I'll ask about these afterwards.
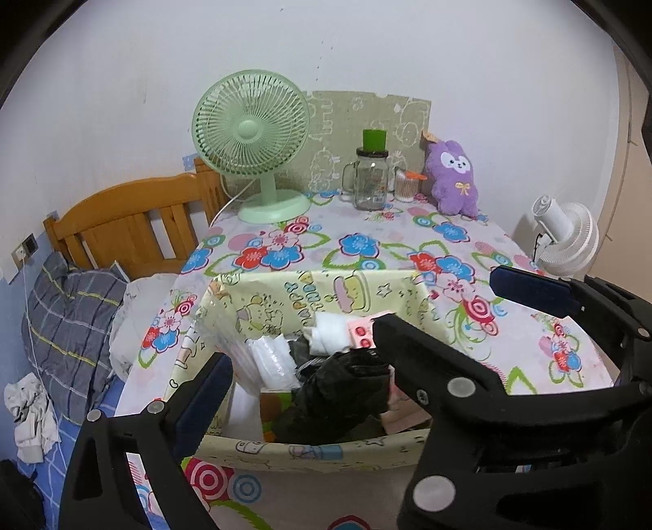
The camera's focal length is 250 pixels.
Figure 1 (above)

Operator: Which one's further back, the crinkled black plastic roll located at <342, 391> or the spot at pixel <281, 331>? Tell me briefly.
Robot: the spot at pixel <281, 331>
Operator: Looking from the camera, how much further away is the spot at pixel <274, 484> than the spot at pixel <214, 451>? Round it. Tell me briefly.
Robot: 5cm farther.
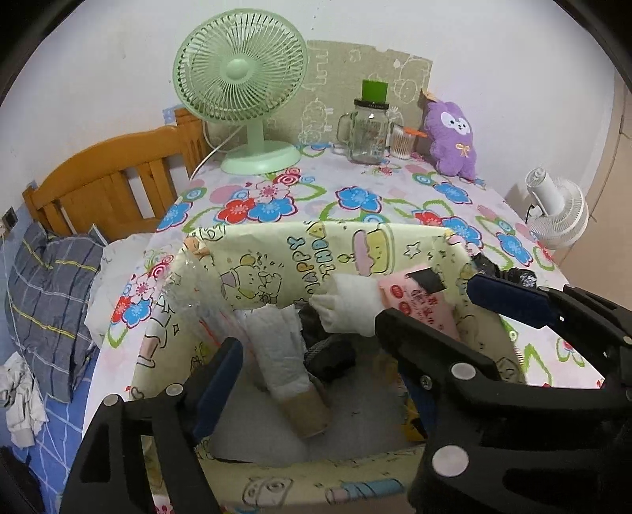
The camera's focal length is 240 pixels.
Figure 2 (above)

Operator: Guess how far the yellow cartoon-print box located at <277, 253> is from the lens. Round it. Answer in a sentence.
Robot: I'd estimate 16cm.
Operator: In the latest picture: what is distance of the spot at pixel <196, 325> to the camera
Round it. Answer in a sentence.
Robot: That's 13cm.
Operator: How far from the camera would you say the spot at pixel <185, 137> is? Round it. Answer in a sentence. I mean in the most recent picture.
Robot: I'd estimate 46cm.
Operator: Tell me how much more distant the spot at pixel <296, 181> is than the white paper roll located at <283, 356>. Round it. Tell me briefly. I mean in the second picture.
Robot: Close to 26cm.
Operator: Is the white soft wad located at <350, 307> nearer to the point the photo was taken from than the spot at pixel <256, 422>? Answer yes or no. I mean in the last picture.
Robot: yes
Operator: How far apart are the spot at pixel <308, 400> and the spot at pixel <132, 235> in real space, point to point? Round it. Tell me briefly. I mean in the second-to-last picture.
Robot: 86cm or so.
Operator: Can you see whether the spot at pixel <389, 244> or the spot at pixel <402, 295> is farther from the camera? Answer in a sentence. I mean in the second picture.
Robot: The spot at pixel <389, 244> is the farther one.
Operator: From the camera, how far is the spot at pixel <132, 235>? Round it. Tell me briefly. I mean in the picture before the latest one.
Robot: Depth: 65cm.
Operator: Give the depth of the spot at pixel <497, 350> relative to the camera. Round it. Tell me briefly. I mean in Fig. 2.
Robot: Maybe 11cm.
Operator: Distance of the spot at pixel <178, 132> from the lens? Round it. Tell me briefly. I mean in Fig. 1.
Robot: Estimated at 50cm.
